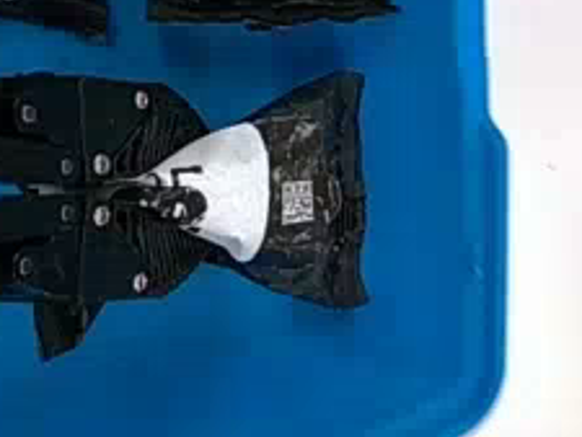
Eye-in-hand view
Find the depth of the surface at <247, 311>.
1: 0.26 m
2: 0.90 m
3: 0.48 m
4: 1.67 m
1
Measured from the camera, is the surface at <254, 257> farther than the surface at <172, 378>?
1: No
2: Yes
1
What's the length of the vector from the surface at <247, 311> to the packet at <314, 192>?
1: 0.29 m
2: 0.08 m
3: 0.15 m
2
Work out how far the packet at <314, 192> is from the camera's viewpoint.
1: 0.11 m
2: 0.21 m
3: 0.40 m
2
Depth to the surface at <399, 9>, please.
1: 0.12 m
2: 0.06 m
3: 0.21 m
3
